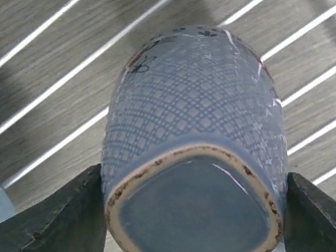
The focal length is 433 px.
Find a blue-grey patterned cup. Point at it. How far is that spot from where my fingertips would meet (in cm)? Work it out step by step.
Where the fingertips would meet: at (195, 180), depth ≈ 14.9 cm
Blue-grey patterned cup: at (196, 132), depth ≈ 11.3 cm
Ahead = object depth - fingertip depth = 11.3 - 14.9 = -3.6 cm
Right of the fingertips ≈ 0.1 cm
Down from the fingertips ≈ -1.7 cm
Total distance = √(ahead² + right² + down²) = √((-3.6)² + 0.1² + (-1.7)²) = 4.0 cm
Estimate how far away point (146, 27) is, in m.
0.23
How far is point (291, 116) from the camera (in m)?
0.26
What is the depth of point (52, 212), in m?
0.10
